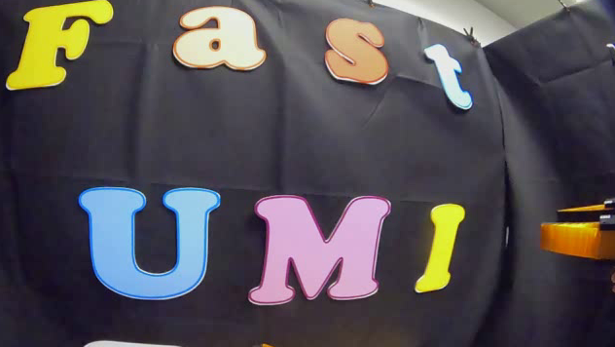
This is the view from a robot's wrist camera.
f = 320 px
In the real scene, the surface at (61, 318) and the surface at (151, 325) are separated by 26 cm, point to point.
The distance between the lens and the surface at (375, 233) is 79 cm.
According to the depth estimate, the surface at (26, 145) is 51 cm from the camera.
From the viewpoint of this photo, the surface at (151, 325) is 63 cm away.
